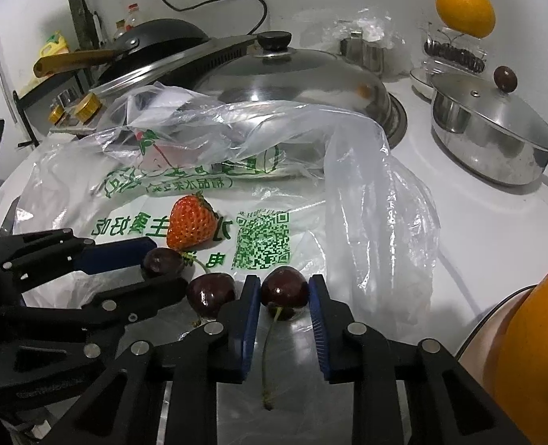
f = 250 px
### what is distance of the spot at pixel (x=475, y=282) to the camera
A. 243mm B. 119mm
B.

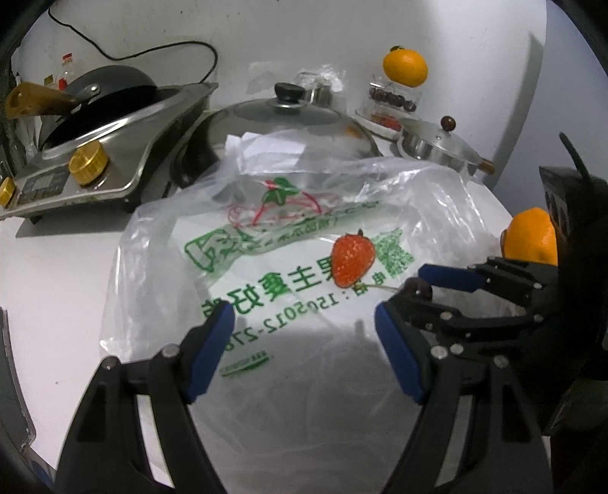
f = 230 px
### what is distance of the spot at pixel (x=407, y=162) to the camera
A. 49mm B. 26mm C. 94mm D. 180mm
D.

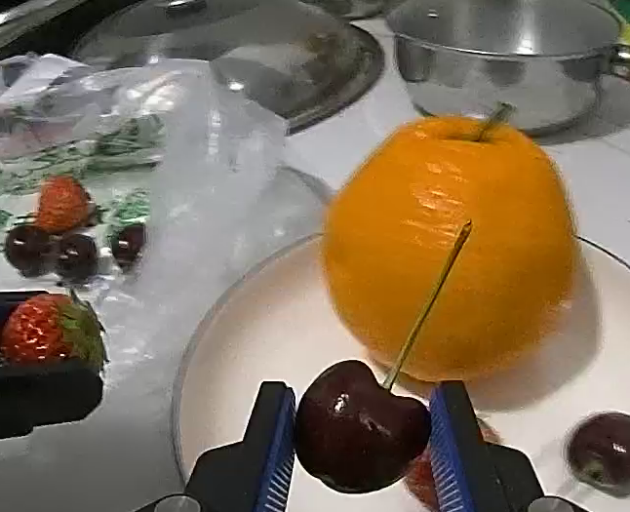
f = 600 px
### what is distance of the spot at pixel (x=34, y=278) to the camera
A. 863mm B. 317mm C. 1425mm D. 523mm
B.

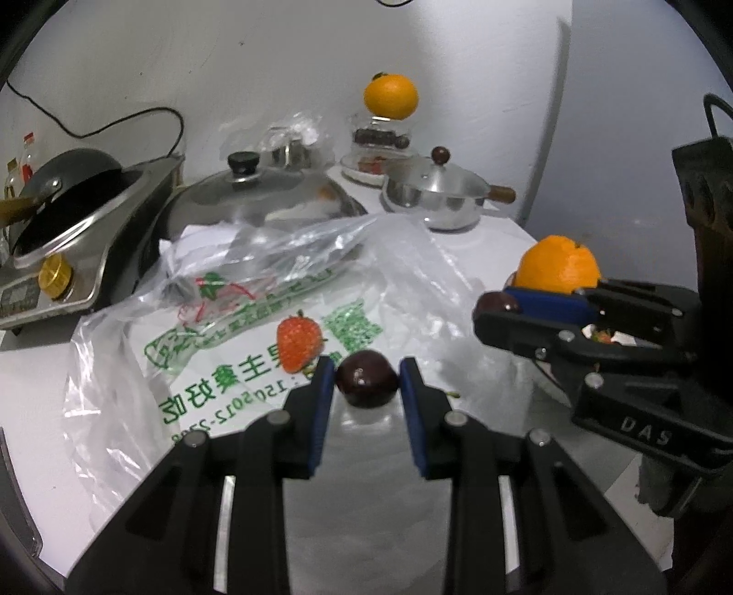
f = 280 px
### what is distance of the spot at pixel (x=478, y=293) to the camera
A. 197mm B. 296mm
A.

